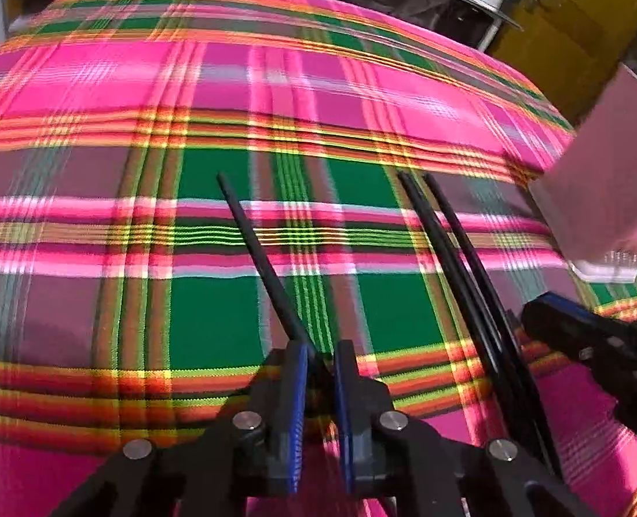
The estimated depth of the surface at (600, 172) from the camera is 19cm.
By my estimate, the surface at (385, 417) is 8cm from the camera.
In the comparison between the surface at (190, 113) and the surface at (33, 313), the closer to the camera is the surface at (33, 313).
A string stretched from the surface at (381, 495) to the surface at (190, 113) would measure 20cm.
The surface at (442, 256) sits 18cm from the camera.
Taking depth into account, the surface at (385, 417) and the surface at (442, 256) are 12cm apart.
Looking through the camera, the surface at (599, 402) is about 16cm away.
The straight-line distance between the surface at (600, 172) and the surface at (33, 313) is 34cm.
